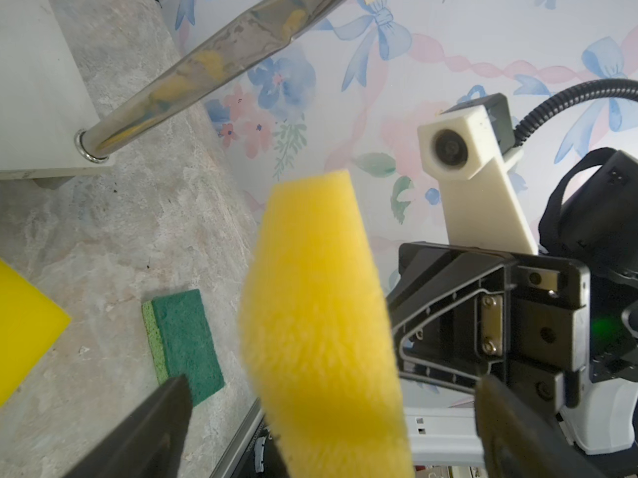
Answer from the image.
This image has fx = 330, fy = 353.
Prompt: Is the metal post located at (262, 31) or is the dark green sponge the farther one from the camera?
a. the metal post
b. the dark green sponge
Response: b.

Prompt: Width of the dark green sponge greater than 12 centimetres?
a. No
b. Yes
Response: a.

